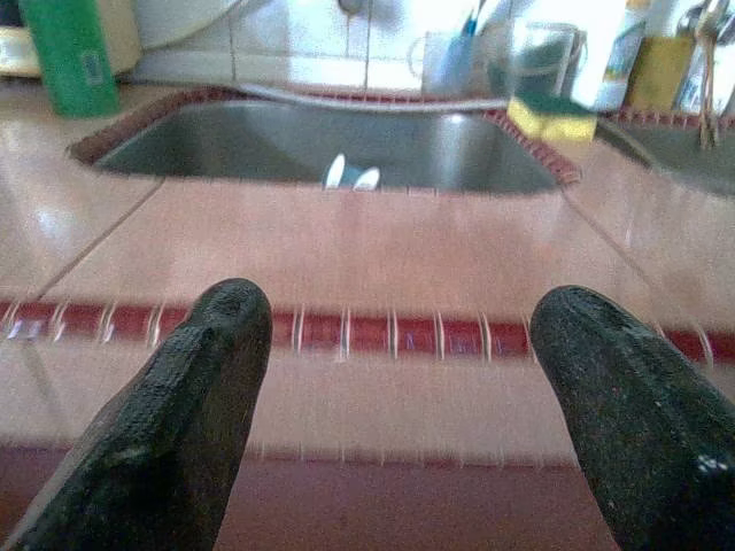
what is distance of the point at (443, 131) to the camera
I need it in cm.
60.6

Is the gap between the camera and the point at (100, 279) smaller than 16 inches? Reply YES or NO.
YES

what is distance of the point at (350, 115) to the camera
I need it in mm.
603

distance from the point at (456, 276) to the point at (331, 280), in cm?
6.2

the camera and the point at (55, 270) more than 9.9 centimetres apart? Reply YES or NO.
YES

